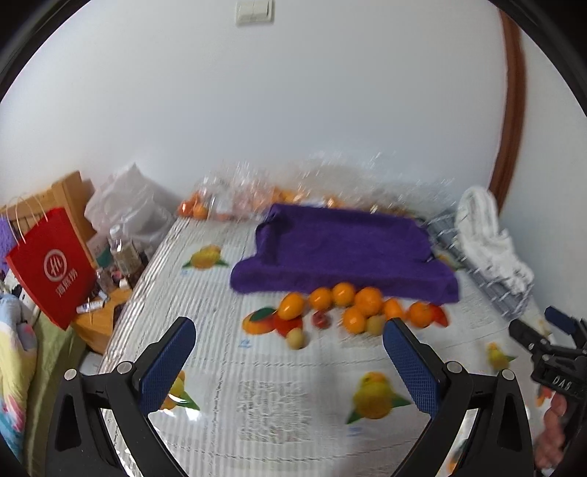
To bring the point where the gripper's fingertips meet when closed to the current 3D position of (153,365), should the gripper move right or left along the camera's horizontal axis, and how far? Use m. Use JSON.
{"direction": "left", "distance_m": 0.051}

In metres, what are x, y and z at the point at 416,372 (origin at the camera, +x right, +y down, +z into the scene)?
(0.050, 0.047, 0.070)

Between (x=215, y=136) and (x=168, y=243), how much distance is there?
299mm

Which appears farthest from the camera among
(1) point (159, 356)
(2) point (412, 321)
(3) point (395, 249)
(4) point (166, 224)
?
(4) point (166, 224)

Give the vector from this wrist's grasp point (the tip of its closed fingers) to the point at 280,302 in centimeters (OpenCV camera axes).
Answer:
(-1.2, 3.0, 16.7)

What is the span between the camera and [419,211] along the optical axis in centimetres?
54.4

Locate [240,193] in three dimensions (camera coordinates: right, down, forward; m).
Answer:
(-0.107, -0.130, 0.466)

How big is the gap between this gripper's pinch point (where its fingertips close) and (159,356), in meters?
0.08

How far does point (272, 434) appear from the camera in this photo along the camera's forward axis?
17.8 cm

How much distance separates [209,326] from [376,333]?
223 mm

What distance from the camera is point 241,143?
51.2cm

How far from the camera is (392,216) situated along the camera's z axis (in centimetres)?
47.6

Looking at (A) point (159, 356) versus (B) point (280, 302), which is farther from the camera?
(B) point (280, 302)

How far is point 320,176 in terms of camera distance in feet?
1.65

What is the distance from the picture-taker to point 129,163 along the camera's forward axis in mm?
528

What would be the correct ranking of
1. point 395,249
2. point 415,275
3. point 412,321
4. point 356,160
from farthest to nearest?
point 356,160 > point 395,249 > point 415,275 > point 412,321

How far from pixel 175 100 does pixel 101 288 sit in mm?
560

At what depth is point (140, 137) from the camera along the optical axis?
0.48 m

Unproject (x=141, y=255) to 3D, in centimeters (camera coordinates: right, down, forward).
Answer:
(-38.4, 0.3, 49.1)

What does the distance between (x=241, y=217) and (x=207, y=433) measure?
40.1cm

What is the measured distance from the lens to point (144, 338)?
0.814ft

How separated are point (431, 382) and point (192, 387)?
0.25 m

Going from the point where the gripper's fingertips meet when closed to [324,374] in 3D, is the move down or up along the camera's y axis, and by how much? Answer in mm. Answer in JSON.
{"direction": "down", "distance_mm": 106}

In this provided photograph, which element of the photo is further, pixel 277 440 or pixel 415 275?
pixel 415 275

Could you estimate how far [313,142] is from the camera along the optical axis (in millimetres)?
508

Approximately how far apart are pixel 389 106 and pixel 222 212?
1.585 feet

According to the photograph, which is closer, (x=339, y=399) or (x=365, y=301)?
(x=339, y=399)
